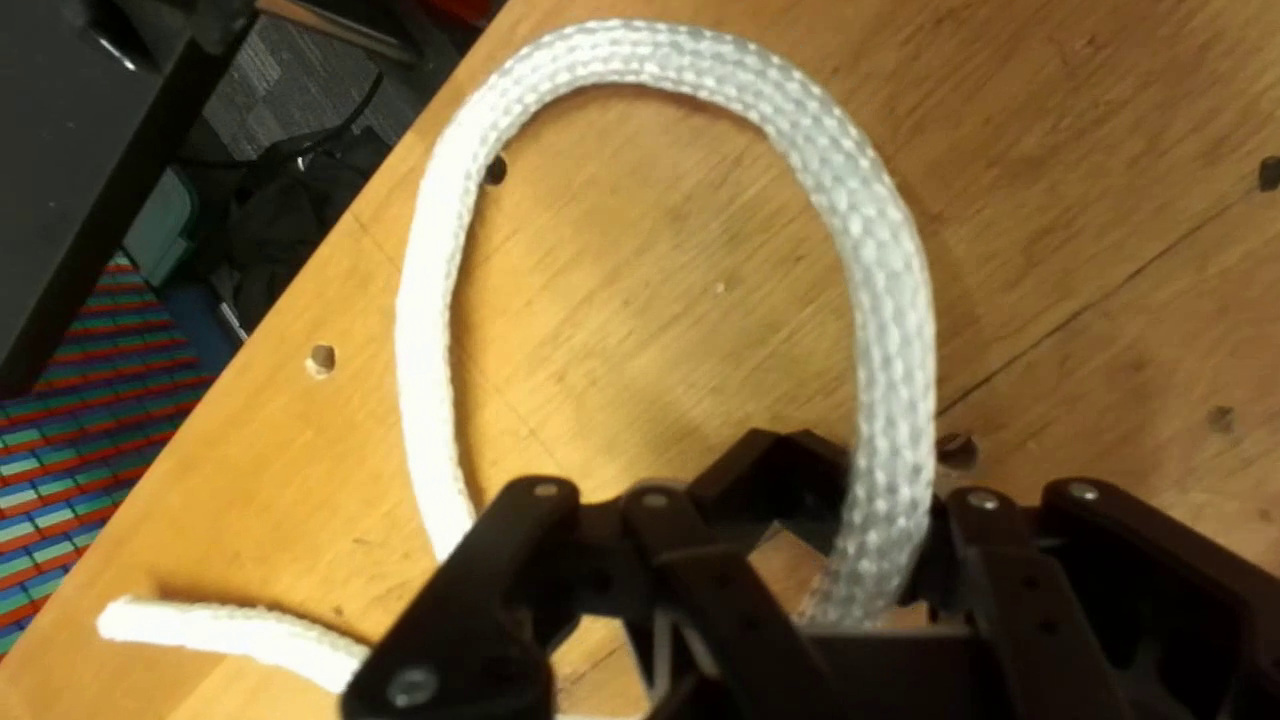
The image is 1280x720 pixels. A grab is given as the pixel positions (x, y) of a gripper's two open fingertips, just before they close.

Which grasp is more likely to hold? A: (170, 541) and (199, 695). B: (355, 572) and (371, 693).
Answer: A

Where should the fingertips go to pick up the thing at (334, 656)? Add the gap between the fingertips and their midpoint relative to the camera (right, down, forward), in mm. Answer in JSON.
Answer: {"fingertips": [[218, 574], [230, 674]], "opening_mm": 37, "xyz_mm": [-144, 90, 252]}

